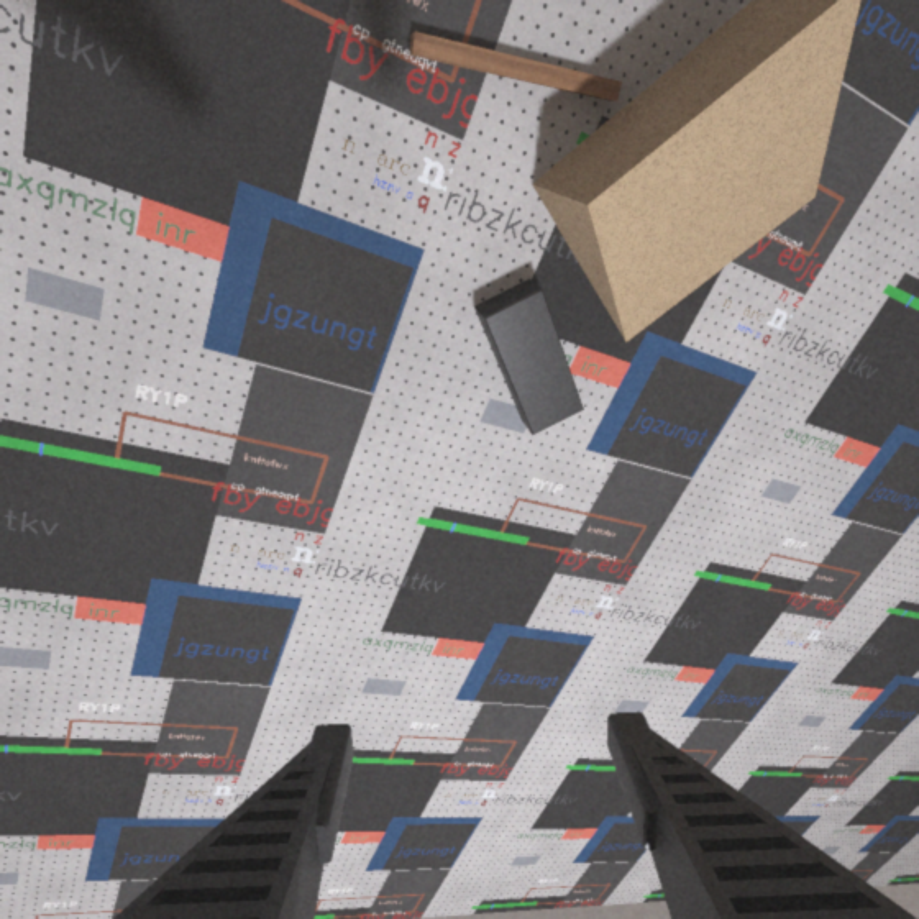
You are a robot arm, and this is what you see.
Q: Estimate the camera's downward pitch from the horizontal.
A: about 57 degrees
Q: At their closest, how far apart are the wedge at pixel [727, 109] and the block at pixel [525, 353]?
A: about 28 mm
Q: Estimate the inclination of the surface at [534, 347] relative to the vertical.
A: about 90 degrees
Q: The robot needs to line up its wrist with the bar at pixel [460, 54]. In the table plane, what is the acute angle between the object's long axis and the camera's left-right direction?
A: about 10 degrees
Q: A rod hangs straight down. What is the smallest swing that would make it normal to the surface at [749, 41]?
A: about 90 degrees
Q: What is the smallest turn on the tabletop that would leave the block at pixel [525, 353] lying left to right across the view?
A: about 67 degrees
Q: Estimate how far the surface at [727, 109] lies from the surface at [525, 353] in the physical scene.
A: about 146 mm
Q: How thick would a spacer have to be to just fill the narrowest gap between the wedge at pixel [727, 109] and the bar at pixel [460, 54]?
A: about 7 mm
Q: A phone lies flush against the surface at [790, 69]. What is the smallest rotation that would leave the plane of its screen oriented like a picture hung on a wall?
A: about 58 degrees
